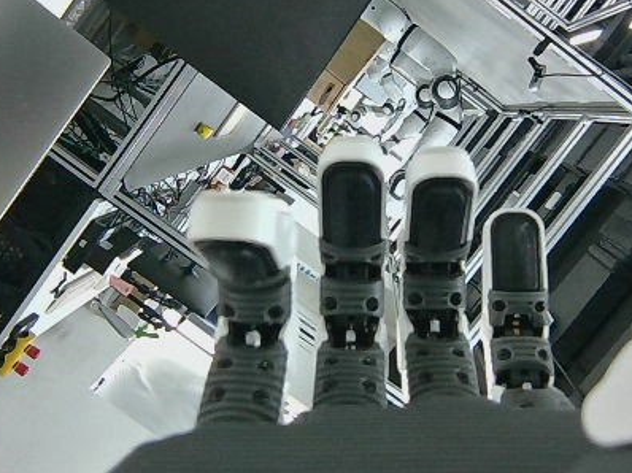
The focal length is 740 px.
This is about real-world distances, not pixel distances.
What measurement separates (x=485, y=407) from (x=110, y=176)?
2.225 m

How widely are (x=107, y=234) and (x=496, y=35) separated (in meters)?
1.469

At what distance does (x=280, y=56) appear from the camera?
0.708 meters

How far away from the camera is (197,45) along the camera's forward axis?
725 mm

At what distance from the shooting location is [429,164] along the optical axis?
7.45 inches

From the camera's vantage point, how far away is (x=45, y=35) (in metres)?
0.827

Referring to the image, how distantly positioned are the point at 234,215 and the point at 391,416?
0.230 ft

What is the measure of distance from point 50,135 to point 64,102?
40mm

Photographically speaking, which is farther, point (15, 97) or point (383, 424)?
point (15, 97)

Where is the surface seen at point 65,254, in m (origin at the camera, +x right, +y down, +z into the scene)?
(-0.768, 0.055, 2.327)

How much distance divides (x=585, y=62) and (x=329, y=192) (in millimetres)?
2091

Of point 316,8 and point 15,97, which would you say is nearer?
point 316,8

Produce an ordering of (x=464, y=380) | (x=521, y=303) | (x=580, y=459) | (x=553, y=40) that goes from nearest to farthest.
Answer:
(x=580, y=459), (x=464, y=380), (x=521, y=303), (x=553, y=40)

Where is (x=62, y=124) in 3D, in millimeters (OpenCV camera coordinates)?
(-277, -123, 821)

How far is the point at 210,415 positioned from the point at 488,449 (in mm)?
81

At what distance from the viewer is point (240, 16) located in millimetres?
703

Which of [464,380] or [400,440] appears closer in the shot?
[400,440]

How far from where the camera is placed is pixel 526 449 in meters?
0.105

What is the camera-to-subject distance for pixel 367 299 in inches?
7.77

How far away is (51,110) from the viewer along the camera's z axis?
0.825 meters

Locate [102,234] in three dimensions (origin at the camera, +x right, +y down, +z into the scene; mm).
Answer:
(-656, -9, 2317)

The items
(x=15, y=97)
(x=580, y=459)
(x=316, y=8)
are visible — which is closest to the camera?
(x=580, y=459)

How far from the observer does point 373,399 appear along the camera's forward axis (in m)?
0.186
